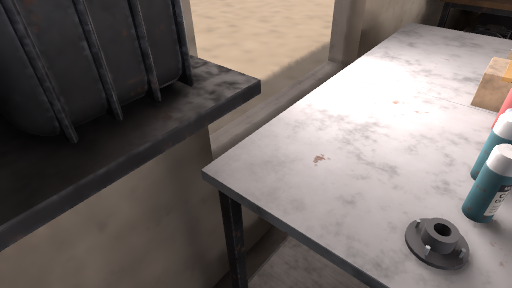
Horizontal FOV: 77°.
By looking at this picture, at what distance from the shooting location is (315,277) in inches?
56.93

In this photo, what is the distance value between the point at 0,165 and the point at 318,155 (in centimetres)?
77.4

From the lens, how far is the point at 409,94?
1264 mm

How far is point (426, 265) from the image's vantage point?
687mm

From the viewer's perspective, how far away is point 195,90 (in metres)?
0.563

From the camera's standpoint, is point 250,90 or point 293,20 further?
point 293,20

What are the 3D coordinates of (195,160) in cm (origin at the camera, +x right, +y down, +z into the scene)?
(-23.1, 6.3, 122.6)

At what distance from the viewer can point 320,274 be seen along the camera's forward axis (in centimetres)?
145.7

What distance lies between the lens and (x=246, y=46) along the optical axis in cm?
447.1

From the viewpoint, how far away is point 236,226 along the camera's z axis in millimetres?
1087

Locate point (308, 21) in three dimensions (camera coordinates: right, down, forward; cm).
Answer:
(85.9, -200.5, 526.4)

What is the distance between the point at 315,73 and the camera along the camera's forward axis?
6.714 feet

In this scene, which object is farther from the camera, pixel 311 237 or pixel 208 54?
pixel 208 54

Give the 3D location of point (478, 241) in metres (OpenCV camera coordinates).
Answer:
(0.505, 0.221, 0.730)

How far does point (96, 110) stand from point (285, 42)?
14.305 feet

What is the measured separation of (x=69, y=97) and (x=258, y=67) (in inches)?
142.02

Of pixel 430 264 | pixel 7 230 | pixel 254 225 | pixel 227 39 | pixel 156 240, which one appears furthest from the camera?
pixel 227 39

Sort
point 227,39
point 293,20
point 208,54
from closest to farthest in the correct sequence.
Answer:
point 208,54 → point 227,39 → point 293,20

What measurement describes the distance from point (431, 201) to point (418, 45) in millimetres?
1127

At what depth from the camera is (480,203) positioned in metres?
0.740

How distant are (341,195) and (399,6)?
1983 mm

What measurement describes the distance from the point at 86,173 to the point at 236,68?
11.936ft

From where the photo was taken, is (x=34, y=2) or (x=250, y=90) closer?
(x=34, y=2)
